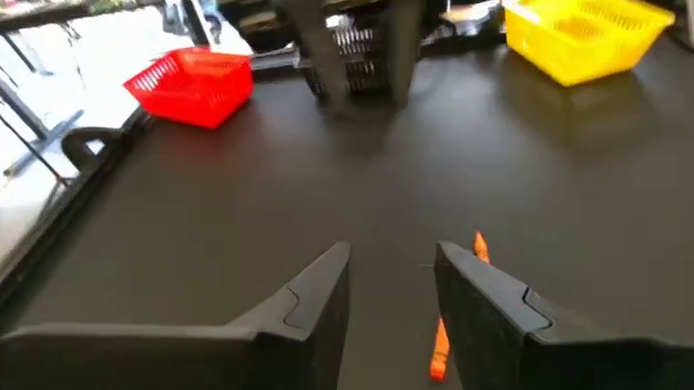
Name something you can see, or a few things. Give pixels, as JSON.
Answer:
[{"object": "orange crayon", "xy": [441, 349]}]

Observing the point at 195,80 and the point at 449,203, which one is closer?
the point at 449,203

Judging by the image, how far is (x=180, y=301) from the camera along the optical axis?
0.28 metres

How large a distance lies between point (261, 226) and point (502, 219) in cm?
21.0

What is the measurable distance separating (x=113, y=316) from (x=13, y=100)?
2.81 meters

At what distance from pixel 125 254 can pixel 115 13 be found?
5.597 ft

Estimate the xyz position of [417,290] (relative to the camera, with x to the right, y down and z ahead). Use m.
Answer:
(0.051, 0.069, 0.257)

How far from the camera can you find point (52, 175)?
2106 mm

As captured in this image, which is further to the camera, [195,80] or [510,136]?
[195,80]

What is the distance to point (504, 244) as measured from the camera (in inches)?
10.75

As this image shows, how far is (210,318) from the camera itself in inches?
10.56

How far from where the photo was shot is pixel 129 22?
285.0 centimetres

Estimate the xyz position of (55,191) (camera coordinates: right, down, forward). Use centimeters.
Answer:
(-162.3, -2.2, 198.8)

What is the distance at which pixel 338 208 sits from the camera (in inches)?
13.01

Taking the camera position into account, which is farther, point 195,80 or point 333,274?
point 195,80

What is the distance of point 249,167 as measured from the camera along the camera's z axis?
39.7 cm

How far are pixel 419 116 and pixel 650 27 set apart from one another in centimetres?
24.8

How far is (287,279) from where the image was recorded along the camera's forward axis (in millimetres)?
282
